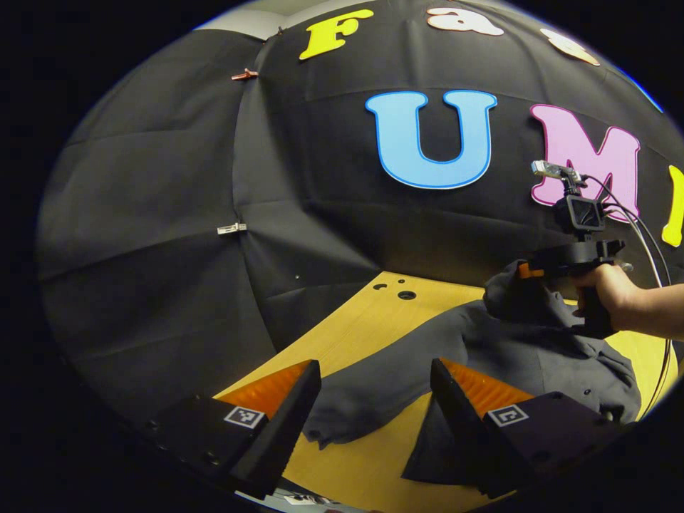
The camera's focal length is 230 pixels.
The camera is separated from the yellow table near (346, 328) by 49 cm.
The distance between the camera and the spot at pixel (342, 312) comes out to 55 cm.
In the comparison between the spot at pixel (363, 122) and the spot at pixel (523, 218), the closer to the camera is the spot at pixel (523, 218).
